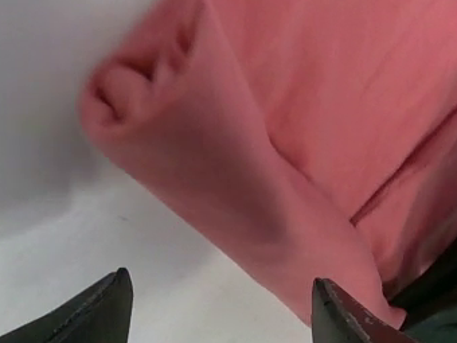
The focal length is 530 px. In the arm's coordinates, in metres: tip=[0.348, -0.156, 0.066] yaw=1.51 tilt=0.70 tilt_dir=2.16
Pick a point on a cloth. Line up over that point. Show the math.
Cloth: at (325, 94)
Where the gripper would land: (142, 215)
Gap right in the picture ≈ 0.077 m
Gap up in the picture ≈ 0.036 m
Picture right, in the arm's axes = (cos(yaw), sin(yaw)) = (cos(1.51), sin(1.51)) = (0.061, 0.998)
Picture up, in the arm's axes = (-sin(yaw), cos(yaw)) = (-0.998, 0.061)
Move = gap right × picture right + gap up × picture up = 0.077 × (0.061, 0.998) + 0.036 × (-0.998, 0.061) = (-0.031, 0.079) m
Target = tip + move = (0.348, -0.156) + (-0.031, 0.079) = (0.317, -0.077) m
Distance to move = √((-0.031)² + 0.079²) = 0.085 m
Lined up before moving (within 0.02 m)? 0.085 ≥ 0.02, so no
